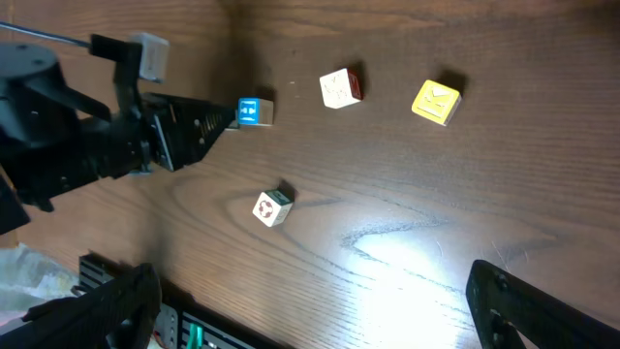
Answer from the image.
Need the farther of the yellow block at (438, 100) and the white block at (341, 90) from the camera. Tell me briefly.
The more distant is the white block.
Determine the physical width of the white block at (341, 90). Measure in mm. Tell me briefly.
It's about 38 millimeters across.
Let me know whether the yellow block at (438, 100) exceeds 14 millimeters in width.
Yes
Kindly provide the distance between the yellow block at (438, 100) and the white block at (341, 90). Measure in mm. Tell me briefly.
Roughly 91 millimeters in a straight line.
